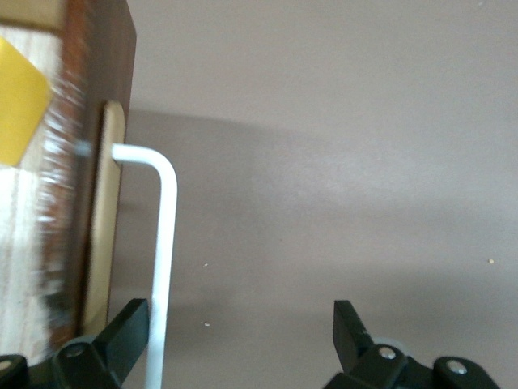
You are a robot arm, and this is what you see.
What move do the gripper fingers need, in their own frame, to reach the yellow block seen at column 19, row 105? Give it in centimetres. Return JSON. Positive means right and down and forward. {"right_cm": -11.3, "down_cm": -10.9, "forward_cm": 0.3}
